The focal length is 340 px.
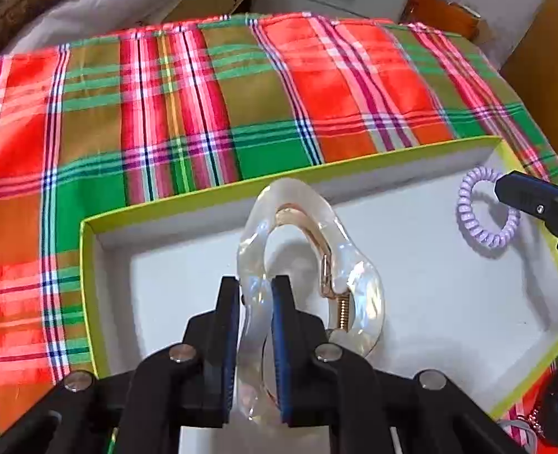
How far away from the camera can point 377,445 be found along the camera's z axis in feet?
0.176

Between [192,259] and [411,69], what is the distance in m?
0.249

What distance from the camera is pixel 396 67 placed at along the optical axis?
26.3cm

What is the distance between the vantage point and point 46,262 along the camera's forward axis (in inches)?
5.80

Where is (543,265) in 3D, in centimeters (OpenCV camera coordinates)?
(20.0, 3.4, 20.0)

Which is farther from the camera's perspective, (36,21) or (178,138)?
(36,21)

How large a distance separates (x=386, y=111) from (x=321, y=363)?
0.211m

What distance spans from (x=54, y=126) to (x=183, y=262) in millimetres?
127

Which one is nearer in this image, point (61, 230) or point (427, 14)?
point (61, 230)

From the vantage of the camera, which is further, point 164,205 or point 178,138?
point 178,138

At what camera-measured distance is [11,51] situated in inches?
9.55

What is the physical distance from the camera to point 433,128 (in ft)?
0.814

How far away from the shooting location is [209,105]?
0.657 ft

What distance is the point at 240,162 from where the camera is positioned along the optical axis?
0.636 feet

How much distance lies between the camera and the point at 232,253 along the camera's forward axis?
0.171m

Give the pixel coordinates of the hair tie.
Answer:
[470, 218]

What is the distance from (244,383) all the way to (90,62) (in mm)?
236

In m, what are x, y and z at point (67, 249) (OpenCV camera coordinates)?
(-0.109, 0.014, 0.153)
